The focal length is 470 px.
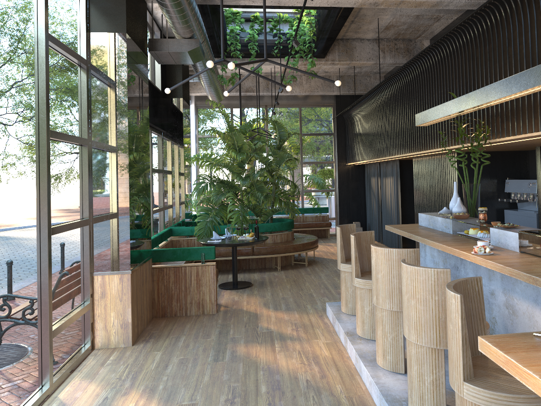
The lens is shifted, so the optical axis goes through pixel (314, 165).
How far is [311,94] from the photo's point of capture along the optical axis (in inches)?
509

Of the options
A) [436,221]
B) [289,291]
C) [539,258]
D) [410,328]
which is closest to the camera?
[410,328]

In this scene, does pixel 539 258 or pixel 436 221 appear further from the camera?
pixel 436 221

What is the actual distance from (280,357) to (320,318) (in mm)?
1255

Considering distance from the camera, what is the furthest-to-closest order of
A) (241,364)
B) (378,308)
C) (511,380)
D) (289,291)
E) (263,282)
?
(263,282), (289,291), (241,364), (378,308), (511,380)

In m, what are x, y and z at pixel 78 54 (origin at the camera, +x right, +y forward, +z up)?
(-2.32, 4.61, 1.09)

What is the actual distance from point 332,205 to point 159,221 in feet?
19.5

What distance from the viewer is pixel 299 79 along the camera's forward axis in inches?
497

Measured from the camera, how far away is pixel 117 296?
15.9 feet

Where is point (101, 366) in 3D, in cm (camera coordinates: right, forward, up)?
(-199, 436, -186)

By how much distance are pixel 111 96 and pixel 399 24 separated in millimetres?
5491

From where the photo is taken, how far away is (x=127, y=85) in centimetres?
494

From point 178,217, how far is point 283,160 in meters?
2.33

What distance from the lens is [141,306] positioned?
5314mm

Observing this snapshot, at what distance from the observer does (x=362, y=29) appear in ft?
28.9

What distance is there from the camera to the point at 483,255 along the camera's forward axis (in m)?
3.65

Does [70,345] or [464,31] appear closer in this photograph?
[70,345]

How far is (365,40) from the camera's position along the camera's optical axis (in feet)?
30.9

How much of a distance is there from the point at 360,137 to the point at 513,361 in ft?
33.5

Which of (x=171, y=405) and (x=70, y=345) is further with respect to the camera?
(x=70, y=345)

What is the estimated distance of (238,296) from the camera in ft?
22.4

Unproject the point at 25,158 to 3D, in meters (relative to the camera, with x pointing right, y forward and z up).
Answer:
(-2.22, 3.59, 0.05)

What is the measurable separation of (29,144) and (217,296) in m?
3.89
